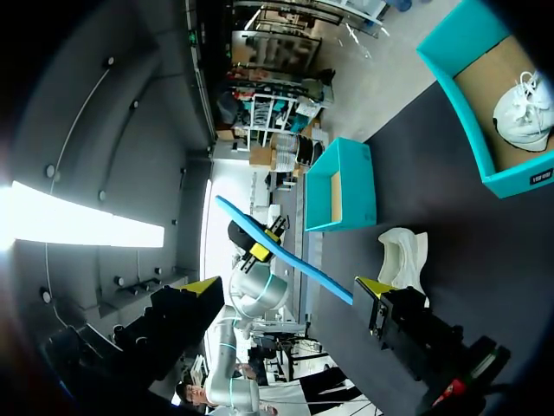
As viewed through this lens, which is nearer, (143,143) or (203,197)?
(143,143)

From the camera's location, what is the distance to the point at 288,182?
3.656 meters

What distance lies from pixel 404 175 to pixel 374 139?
0.215 metres

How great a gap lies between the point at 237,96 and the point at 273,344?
403.9cm

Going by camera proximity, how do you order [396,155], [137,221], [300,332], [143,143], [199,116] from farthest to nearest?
[199,116], [143,143], [300,332], [137,221], [396,155]

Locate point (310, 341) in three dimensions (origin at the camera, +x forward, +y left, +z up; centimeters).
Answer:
(196.2, -27.9, -169.2)

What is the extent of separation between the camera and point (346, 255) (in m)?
0.733

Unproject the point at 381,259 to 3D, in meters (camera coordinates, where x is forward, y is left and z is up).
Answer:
(0.513, -0.292, -0.146)

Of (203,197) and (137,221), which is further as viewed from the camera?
(203,197)

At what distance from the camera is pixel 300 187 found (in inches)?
63.01

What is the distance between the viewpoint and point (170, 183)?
381.2 cm

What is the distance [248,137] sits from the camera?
14.048 ft

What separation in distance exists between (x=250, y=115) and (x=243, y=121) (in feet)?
0.794

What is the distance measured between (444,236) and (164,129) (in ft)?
14.675

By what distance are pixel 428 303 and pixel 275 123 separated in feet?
13.702

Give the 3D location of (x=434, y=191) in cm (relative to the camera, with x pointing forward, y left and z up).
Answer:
(32.6, -34.4, 5.3)

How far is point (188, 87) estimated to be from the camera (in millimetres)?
2466

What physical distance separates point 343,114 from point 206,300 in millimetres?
2904

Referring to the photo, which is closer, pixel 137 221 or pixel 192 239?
pixel 137 221

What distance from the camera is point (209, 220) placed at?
4.745 m

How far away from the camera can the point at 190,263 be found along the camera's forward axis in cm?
440.7

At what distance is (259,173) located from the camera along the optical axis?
195.04 inches

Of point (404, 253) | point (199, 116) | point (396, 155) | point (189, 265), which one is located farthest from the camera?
point (189, 265)
